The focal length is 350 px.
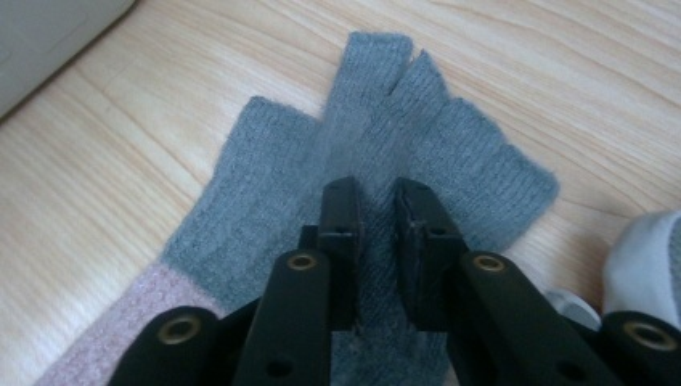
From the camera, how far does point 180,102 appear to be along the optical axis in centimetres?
13.4

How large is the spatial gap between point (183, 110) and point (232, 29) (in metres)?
0.042

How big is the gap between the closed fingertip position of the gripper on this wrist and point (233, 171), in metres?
0.046

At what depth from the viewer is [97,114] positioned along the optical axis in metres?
0.132

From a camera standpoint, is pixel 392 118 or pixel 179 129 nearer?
pixel 392 118

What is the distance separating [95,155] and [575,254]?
0.169 metres

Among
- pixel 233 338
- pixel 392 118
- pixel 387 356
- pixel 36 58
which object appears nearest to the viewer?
pixel 233 338

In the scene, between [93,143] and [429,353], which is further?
[93,143]

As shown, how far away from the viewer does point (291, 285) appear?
0.062m

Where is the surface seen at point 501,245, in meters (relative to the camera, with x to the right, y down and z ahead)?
(0.045, 0.014, 0.096)

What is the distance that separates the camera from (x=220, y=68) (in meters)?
0.139

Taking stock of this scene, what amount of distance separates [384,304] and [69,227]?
10.8cm

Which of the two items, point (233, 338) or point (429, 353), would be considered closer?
point (233, 338)

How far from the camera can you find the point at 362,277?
0.284ft

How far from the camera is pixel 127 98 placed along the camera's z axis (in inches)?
5.30

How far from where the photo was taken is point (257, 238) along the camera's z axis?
9.3cm

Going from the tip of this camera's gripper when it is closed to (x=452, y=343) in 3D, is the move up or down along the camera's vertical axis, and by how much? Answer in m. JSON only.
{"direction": "down", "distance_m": 0.024}

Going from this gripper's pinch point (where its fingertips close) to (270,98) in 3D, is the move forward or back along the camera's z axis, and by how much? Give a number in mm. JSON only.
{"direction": "forward", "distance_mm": 22}

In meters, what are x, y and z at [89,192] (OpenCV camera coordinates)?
(-0.088, 0.000, 0.121)

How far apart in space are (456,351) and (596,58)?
0.449 feet

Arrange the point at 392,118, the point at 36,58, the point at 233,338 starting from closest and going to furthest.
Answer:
the point at 233,338 → the point at 392,118 → the point at 36,58

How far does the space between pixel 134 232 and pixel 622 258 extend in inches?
5.69

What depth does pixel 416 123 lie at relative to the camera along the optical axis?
10.2 centimetres

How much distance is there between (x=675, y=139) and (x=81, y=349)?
0.212 metres

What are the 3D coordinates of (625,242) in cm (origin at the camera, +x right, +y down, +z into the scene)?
(7.6, 1.3, 9.2)

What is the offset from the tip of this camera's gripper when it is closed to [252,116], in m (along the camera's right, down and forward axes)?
(-0.041, -0.035, 0.016)

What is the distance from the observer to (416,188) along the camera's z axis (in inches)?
3.59
